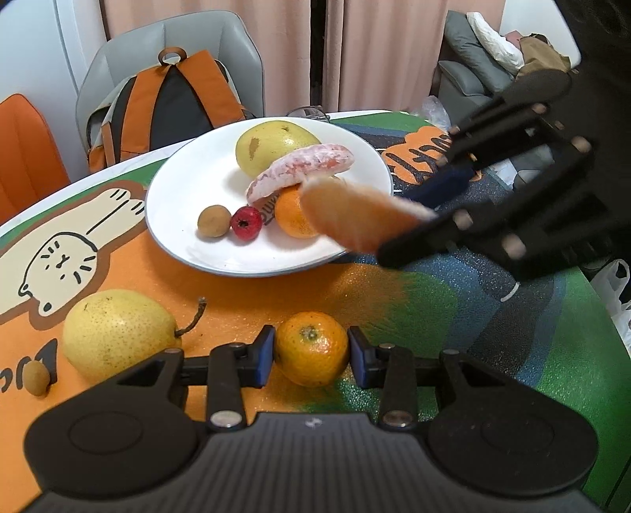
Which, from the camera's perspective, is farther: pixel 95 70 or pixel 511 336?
pixel 95 70

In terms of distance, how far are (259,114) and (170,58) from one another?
0.835ft

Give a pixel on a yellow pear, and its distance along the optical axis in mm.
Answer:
[118,332], 132 mm

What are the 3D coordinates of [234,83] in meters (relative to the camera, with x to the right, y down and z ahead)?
(-0.172, -0.399, 0.545)

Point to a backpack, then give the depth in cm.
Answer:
(170, 98), 47.9 cm

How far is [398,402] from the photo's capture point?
0.069 meters

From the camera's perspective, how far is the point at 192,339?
0.187 m

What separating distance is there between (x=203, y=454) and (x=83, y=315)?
0.141m

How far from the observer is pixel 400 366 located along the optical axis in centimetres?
9.4

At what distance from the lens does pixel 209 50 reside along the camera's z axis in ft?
1.698

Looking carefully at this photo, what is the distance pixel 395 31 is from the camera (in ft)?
3.945

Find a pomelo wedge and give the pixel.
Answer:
[304, 169]

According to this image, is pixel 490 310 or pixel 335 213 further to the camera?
pixel 490 310

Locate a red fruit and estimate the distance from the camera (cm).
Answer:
(245, 222), 21.9 cm

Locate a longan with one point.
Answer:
(36, 377)

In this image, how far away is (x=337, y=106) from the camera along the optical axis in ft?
4.877

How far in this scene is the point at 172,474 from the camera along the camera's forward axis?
0.037 m

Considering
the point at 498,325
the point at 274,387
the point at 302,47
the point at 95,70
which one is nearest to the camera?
the point at 274,387

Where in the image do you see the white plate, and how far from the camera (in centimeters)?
(189, 220), 23.4 centimeters

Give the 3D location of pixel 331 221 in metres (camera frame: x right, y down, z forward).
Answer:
(0.009, -0.019, 0.134)

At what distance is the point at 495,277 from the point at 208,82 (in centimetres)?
59.4

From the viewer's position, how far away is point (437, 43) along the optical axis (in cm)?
135.5

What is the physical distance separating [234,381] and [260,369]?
2.7cm
